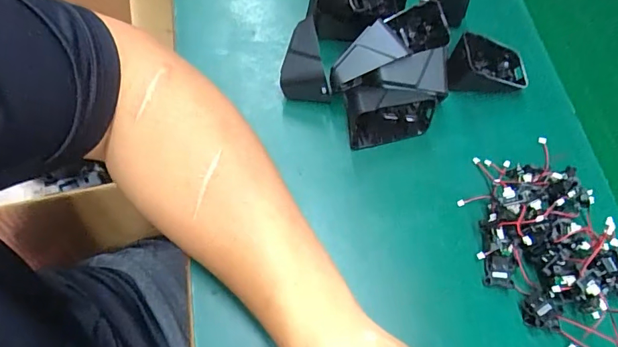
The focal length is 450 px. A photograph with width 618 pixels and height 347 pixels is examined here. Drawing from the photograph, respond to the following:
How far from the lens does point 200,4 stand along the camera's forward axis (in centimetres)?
43.0

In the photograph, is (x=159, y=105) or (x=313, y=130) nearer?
(x=159, y=105)

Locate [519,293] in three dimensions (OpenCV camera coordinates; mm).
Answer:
(156, 89, 334)

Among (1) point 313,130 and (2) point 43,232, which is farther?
(2) point 43,232

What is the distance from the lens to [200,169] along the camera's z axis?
0.28 meters

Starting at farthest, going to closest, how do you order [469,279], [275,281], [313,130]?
[313,130], [469,279], [275,281]

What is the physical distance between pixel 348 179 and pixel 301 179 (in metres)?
0.04

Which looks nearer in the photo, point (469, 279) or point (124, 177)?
point (124, 177)

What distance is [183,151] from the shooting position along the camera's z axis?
0.28 meters

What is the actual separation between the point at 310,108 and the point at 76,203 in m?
0.29

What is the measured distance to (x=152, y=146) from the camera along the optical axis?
28.3cm

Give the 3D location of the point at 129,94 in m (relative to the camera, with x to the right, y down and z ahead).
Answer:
(-0.113, -0.049, 0.282)

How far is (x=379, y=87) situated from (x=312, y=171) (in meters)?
0.09

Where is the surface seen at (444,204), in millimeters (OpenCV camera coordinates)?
(108, 25, 360)

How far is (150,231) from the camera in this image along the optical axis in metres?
0.56

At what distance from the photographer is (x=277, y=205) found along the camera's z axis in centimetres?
29.1

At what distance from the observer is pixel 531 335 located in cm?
32.6

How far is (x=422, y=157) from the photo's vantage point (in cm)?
37.7

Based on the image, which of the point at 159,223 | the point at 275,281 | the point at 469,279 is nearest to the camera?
the point at 275,281

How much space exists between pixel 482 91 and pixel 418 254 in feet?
0.54

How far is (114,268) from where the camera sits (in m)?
0.49

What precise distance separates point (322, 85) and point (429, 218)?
0.461 ft

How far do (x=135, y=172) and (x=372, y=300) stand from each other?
7.80 inches
